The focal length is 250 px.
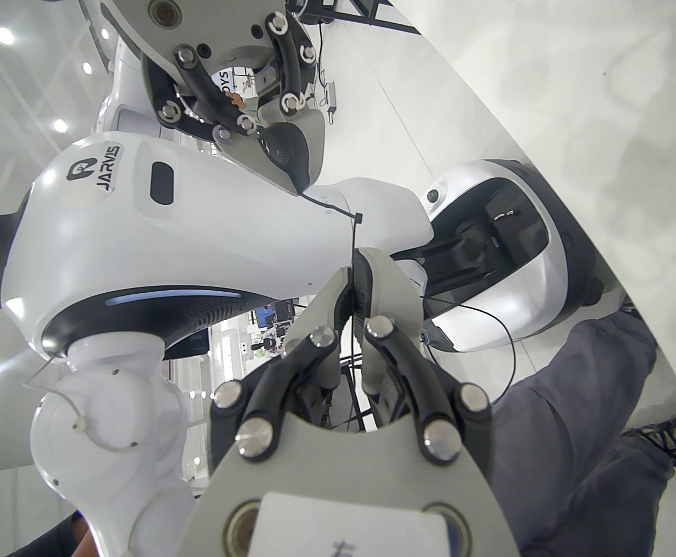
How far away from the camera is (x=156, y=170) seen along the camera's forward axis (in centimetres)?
28.4

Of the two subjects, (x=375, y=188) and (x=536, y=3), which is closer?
(x=536, y=3)

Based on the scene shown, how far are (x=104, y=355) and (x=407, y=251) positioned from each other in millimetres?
461

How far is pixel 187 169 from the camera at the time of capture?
0.32 metres

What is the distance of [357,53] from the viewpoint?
1.95m

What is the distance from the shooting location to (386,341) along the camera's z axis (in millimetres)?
83

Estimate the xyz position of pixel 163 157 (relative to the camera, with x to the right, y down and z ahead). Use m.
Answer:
(-0.219, -0.135, 0.300)

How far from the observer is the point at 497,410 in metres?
0.46

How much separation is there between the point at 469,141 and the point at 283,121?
51.13 inches

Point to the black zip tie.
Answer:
(358, 218)

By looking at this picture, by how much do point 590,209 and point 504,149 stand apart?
97.7cm

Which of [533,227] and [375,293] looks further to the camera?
[533,227]

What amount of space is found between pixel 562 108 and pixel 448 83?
1.28 meters

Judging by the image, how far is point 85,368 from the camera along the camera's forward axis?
0.23 m

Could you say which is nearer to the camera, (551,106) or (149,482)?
(149,482)

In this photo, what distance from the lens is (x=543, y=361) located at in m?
0.85

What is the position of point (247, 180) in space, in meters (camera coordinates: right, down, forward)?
(-0.137, -0.128, 0.369)

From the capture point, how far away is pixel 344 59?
7.056 feet
